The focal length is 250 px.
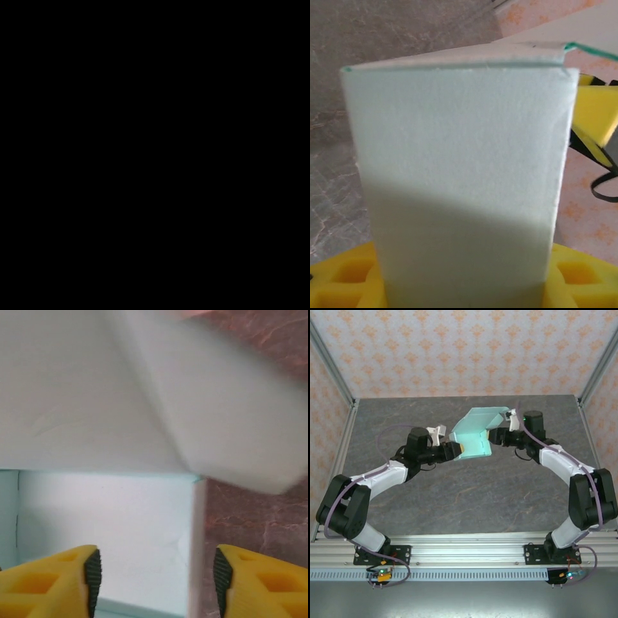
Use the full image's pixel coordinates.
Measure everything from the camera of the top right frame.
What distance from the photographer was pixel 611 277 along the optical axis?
6.2 centimetres

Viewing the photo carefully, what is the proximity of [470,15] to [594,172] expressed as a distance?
0.471 meters

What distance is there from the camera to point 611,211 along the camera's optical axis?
0.625 metres

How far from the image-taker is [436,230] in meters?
0.056

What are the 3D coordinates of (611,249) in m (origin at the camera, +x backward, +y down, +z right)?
(-0.639, 0.243, 0.375)

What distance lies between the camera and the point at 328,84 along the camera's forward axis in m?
0.232

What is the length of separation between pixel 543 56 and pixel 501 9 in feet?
2.564

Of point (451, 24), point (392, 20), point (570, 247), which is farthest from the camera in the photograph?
point (570, 247)

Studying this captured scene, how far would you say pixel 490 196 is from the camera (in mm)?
53

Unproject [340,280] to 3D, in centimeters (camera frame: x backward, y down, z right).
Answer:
(-6.2, 3.2, -3.1)

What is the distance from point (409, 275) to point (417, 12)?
40.0 centimetres

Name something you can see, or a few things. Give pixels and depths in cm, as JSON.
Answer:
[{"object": "paper box", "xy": [464, 193], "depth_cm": 5.2}]

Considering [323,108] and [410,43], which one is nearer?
[323,108]

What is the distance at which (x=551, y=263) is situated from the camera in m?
0.069

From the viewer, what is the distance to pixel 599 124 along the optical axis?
15.0cm

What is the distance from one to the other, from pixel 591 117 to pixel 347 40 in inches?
9.68

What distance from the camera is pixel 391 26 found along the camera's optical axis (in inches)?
12.63

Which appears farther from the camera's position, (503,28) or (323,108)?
(503,28)
